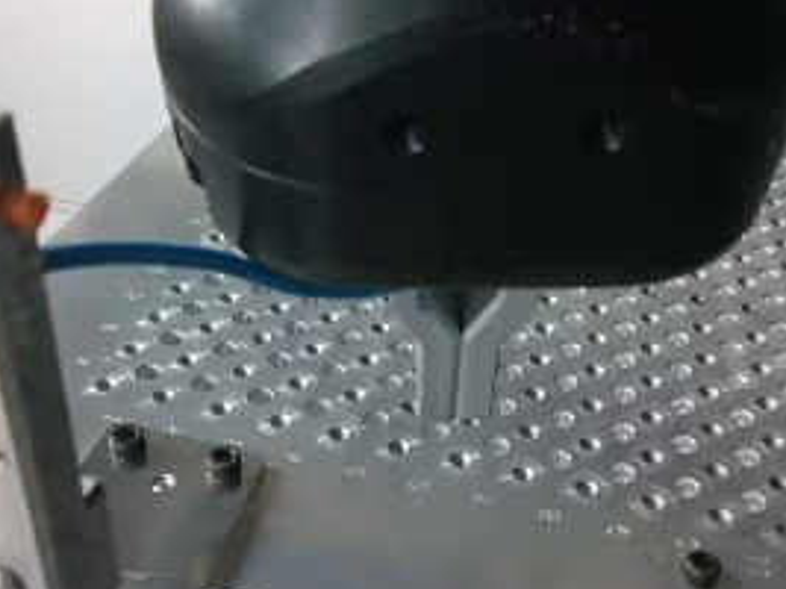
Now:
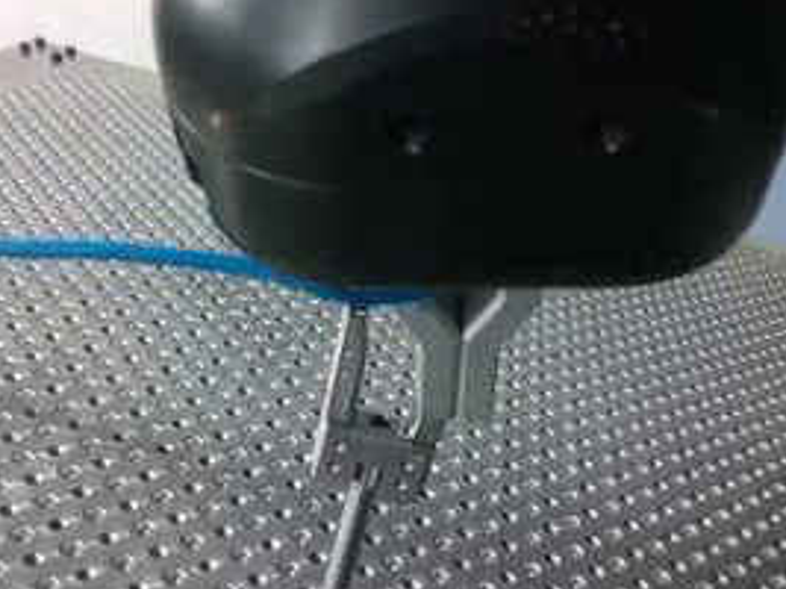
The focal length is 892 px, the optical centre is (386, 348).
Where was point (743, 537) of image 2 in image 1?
out of view
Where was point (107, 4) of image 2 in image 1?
out of view
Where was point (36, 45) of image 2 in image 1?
out of view
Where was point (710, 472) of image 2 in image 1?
out of view
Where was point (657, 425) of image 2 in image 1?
out of view
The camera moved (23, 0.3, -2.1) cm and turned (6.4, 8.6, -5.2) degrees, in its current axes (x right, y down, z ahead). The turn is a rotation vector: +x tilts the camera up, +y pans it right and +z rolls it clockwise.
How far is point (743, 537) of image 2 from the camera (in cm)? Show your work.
In image 1: out of view, so can't triangulate
Depth ≈ 44.7 cm
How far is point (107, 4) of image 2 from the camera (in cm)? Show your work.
In image 1: out of view, so can't triangulate
Depth ≈ 90.3 cm
